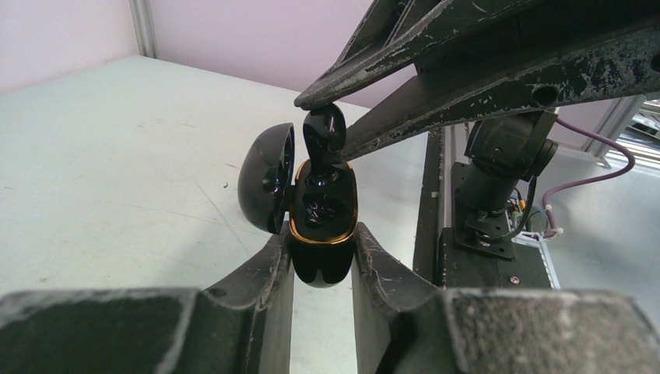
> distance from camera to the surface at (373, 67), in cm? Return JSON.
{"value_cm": 11.1}
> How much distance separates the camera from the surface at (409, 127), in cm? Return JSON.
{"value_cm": 12.0}
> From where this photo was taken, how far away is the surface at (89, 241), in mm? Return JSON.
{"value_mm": 338}
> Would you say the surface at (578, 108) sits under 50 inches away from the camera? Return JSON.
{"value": true}
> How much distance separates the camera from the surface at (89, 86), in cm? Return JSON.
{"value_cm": 62.1}
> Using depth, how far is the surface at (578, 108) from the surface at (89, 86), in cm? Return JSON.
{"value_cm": 93.4}
